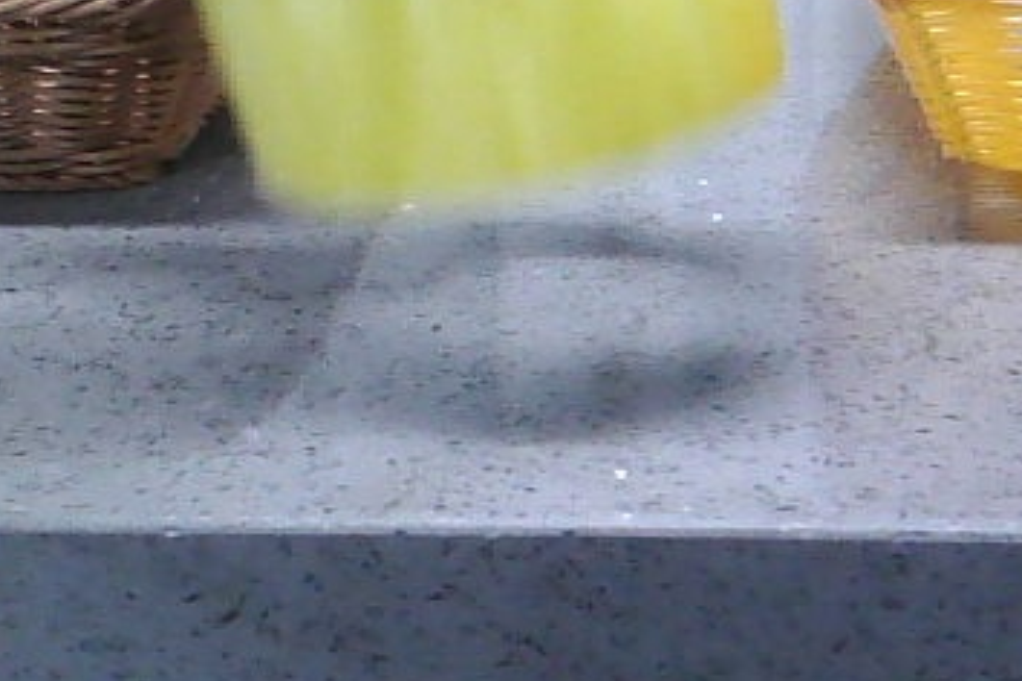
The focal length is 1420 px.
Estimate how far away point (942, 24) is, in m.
0.343
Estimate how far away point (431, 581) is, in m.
0.255
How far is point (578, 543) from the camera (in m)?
0.252
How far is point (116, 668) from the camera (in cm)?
26.5
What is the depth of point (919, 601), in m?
0.255
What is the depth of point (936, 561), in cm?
25.1
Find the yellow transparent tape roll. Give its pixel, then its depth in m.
(434, 56), 0.232 m
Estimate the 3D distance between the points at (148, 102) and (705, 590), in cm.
22.7
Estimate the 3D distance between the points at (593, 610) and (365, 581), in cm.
4.1
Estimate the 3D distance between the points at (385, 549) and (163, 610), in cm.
4.4
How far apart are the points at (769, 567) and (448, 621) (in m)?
0.059
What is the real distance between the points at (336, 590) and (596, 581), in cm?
4.7
